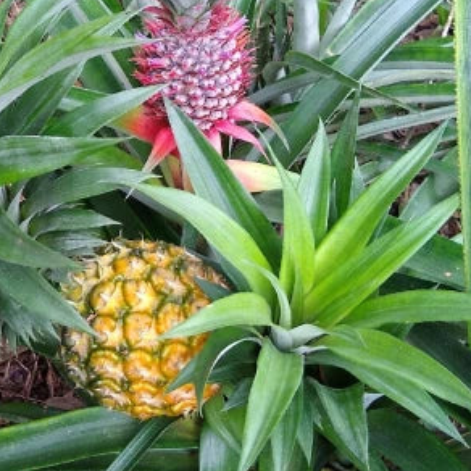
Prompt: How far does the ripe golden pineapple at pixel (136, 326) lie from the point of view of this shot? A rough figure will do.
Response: roughly 29 in

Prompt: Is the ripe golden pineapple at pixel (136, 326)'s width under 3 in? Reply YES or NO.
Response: NO

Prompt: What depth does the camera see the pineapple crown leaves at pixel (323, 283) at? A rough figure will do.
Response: roughly 26 in

